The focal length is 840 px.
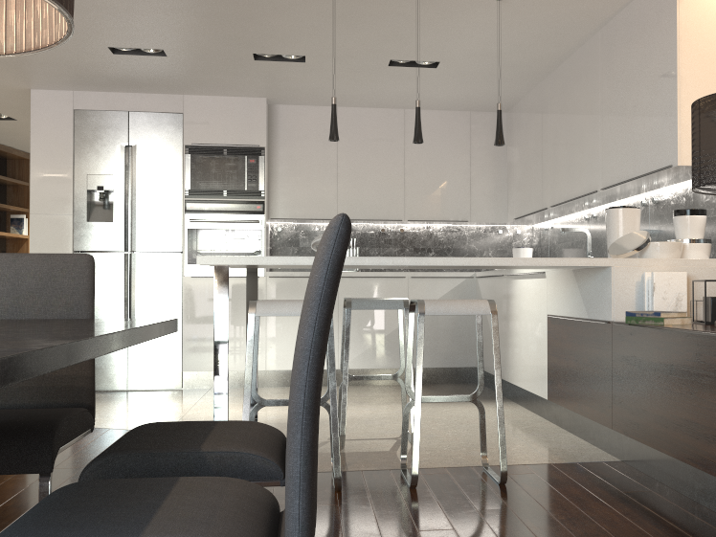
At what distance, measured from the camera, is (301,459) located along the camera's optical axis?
126 cm

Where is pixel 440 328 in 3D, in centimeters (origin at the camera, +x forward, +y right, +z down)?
(744, 74, 54)

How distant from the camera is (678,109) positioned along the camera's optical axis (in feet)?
13.5

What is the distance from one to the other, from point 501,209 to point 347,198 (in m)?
1.42

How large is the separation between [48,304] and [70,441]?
506mm

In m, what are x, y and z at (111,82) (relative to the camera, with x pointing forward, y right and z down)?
(7.00, -1.95, -1.48)

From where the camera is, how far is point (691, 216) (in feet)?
14.1

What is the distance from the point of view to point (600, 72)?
17.2 ft

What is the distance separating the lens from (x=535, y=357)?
17.9 ft

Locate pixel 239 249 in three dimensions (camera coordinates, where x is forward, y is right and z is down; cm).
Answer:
(737, -100, -16)

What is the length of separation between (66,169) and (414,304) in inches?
174

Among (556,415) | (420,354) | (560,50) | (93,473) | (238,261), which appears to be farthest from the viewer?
(560,50)

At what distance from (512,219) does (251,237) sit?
2.32m

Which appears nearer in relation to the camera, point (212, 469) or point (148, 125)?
point (212, 469)

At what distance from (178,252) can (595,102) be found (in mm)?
3856

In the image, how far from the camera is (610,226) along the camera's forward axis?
14.5 ft

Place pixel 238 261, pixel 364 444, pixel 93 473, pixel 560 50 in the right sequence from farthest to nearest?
1. pixel 560 50
2. pixel 364 444
3. pixel 238 261
4. pixel 93 473

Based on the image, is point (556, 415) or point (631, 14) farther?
point (556, 415)

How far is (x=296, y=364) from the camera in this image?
1.29m

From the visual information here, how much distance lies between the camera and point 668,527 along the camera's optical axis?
2873 millimetres

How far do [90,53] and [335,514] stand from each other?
4214 millimetres

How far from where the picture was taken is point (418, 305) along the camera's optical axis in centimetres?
359

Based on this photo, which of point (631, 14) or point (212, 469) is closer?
point (212, 469)
